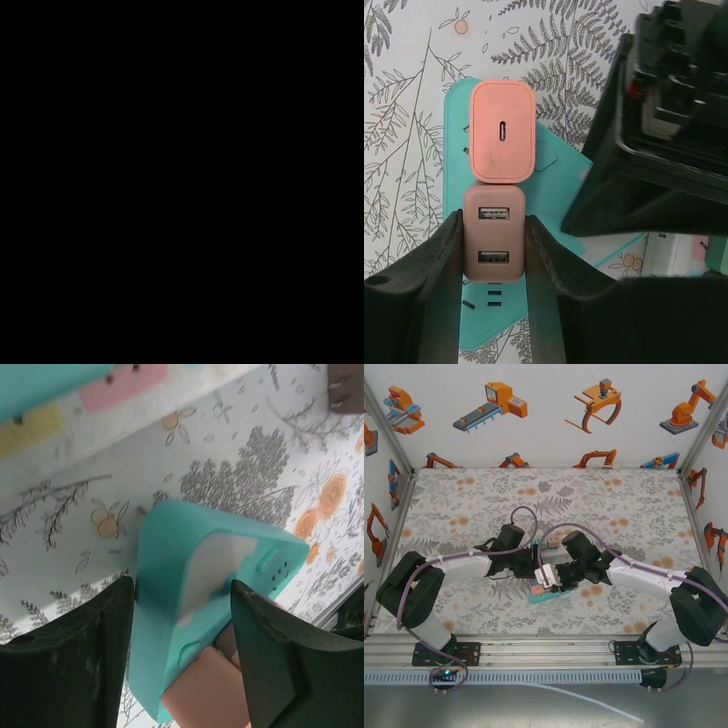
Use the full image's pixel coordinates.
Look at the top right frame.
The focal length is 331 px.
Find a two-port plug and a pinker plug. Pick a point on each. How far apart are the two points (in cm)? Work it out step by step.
Two-port plug: pixel (493, 247), depth: about 13.3 cm
Pinker plug: pixel (501, 130), depth: about 13.5 cm
Gap across the image: about 4.7 cm
Depth gap = 13.5 - 13.3 = 0.2 cm
Total distance = sqrt(gap across the image^2 + depth gap^2) = sqrt(4.7^2 + 0.2^2) = 4.7 cm
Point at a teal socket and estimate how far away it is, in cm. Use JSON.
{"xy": [454, 146], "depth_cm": 16.8}
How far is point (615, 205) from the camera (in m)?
0.145
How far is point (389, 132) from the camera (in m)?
0.198
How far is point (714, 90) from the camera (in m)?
0.096
